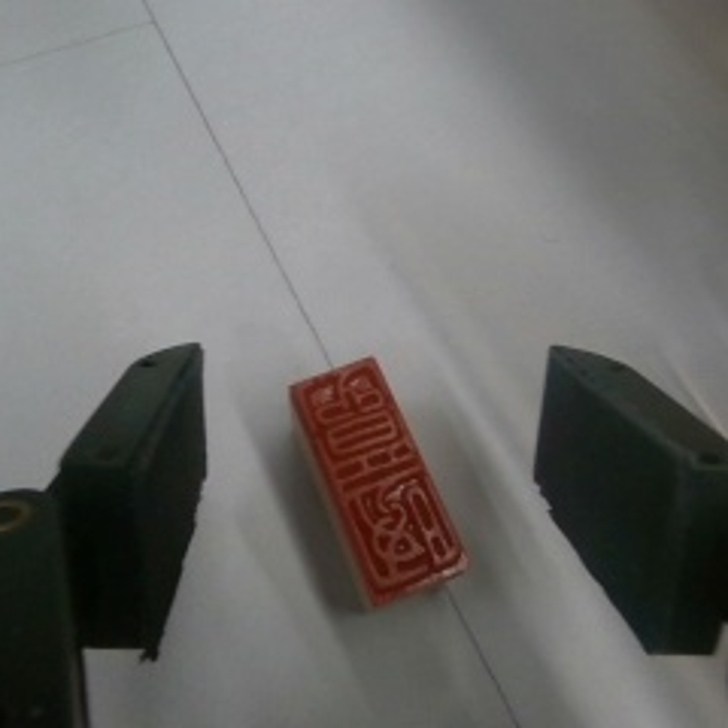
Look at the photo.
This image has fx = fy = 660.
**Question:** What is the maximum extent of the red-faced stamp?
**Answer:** Roughly 3 cm.

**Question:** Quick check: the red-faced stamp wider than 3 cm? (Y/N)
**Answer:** N.

